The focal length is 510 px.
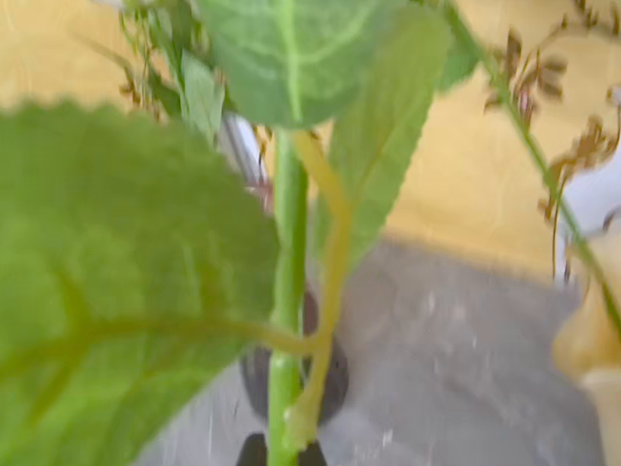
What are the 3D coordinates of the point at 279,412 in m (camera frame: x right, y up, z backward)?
(-0.006, -0.028, -0.089)

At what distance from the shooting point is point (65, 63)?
0.575 meters

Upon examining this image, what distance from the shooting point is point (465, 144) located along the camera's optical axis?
1.841 feet

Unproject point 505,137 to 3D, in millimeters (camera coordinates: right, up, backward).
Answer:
(196, 94, -528)

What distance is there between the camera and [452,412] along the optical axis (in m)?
0.495

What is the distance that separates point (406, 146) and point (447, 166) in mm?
518

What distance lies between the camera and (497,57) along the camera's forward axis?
48.0 cm

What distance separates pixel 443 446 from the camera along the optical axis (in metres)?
0.475

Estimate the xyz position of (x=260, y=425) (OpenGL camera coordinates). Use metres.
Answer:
(-0.052, -0.174, -0.524)

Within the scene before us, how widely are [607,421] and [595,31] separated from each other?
294 millimetres

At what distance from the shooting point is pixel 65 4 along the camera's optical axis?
1.823 ft

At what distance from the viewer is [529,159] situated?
528 mm

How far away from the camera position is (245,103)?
6.8 centimetres

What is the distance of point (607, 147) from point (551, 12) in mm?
128

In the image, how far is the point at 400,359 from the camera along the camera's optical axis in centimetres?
54.6
